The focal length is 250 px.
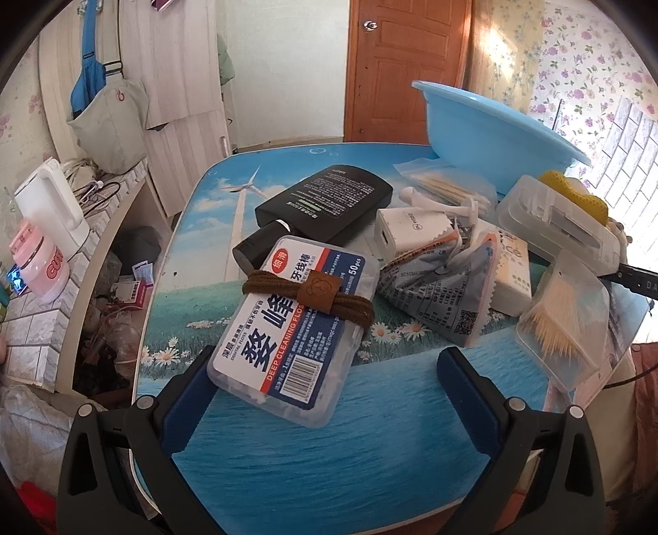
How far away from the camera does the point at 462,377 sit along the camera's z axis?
0.082 metres

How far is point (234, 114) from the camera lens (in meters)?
1.210

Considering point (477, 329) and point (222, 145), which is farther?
point (222, 145)

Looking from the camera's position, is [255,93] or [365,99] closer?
[255,93]

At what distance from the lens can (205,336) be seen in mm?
122

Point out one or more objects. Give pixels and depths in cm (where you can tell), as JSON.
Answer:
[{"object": "black flat bottle", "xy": [329, 202], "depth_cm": 16.4}, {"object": "clear dental floss box", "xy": [292, 329]}, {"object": "clear toothpick box", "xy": [564, 317]}, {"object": "brown hair tie", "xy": [309, 294]}, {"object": "white charger", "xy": [395, 235], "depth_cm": 13.8}]

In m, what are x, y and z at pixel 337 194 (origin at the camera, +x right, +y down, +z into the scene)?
(0.005, -0.056, 0.169)

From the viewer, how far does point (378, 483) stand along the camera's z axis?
0.077m

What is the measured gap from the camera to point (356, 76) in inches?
46.85

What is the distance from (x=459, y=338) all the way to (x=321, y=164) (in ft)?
0.721

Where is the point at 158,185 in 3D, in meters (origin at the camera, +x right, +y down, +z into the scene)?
(-0.664, -0.346, 0.765)

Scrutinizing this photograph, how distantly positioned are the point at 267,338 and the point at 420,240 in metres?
0.097

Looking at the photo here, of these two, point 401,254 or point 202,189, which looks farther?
point 202,189

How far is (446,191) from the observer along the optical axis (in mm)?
202

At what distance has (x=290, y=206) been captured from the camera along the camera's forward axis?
158mm

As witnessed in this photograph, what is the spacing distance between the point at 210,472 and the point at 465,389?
0.112 meters

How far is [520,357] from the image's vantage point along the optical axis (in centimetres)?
11.1

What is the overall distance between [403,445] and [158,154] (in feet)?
3.336
